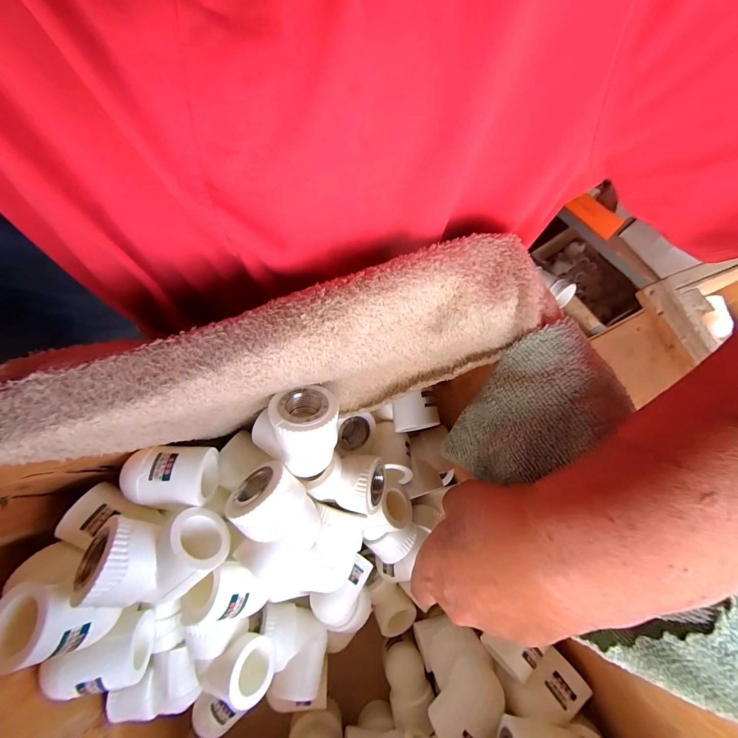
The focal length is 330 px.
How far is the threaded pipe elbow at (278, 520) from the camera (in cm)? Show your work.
Opposite edges: (230, 495), (301, 567)
Physical size: about 6.1 cm
Size in pixels = sqrt((301 - 230)^2 + (567 - 495)^2) = 101 px
Depth = focal length * physical size / size in pixels = 330 * 6.1 / 101 = 19.9 cm
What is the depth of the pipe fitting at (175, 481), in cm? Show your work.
Opposite edges: (119, 477), (219, 477)
Physical size: about 6.2 cm
Size in pixels = 219 - 119 = 100 px
Depth = focal length * physical size / size in pixels = 330 * 6.2 / 100 = 20.5 cm
